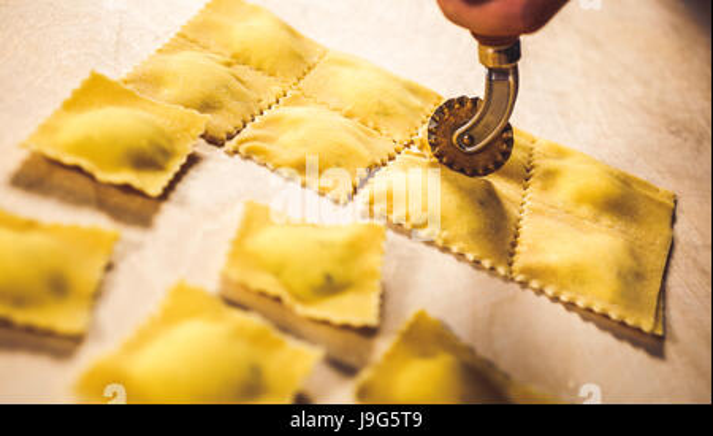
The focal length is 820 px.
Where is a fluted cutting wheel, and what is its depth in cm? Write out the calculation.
Pixel: (458, 156)
Opposite edges: (434, 113), (499, 167)
Span in pixels = sqrt((499 - 434)^2 + (167 - 113)^2) = 85 px
Actual span: about 3.1 cm
Depth = focal length * actual span / span in pixels = 820 * 3.1 / 85 = 29.9 cm
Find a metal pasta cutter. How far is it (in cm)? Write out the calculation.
Pixel: (479, 119)
Opposite edges: (455, 170), (515, 40)
Span in pixels = sqrt((515 - 455)^2 + (170 - 40)^2) = 143 px
Actual span: about 5.2 cm
Depth = focal length * actual span / span in pixels = 820 * 5.2 / 143 = 29.8 cm
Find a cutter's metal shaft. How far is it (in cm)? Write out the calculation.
Pixel: (493, 99)
Opposite edges: (474, 151), (518, 40)
Span in pixels = sqrt((518 - 474)^2 + (151 - 40)^2) = 119 px
Actual span: about 4.2 cm
Depth = focal length * actual span / span in pixels = 820 * 4.2 / 119 = 28.9 cm
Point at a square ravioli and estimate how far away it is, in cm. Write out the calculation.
Pixel: (203, 357)
Opposite edges: (83, 373), (320, 354)
Span in pixels = sqrt((320 - 83)^2 + (373 - 354)^2) = 238 px
Actual span: about 6.9 cm
Depth = focal length * actual span / span in pixels = 820 * 6.9 / 238 = 23.8 cm
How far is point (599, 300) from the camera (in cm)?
28.3
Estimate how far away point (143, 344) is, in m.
0.24
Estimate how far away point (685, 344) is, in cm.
28.4
